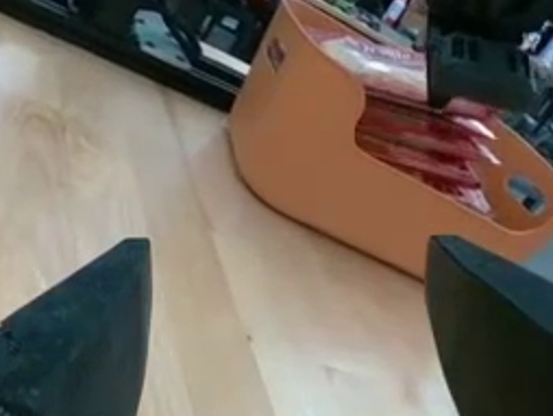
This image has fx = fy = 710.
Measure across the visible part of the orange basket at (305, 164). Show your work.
True span ≈ 25.3 cm
Edges: (247, 78), (532, 254)
Apparent span = sqrt((532 - 247)^2 + (254 - 78)^2) = 335 px
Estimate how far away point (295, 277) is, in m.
0.44
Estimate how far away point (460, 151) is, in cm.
52.5
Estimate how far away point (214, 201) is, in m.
0.47
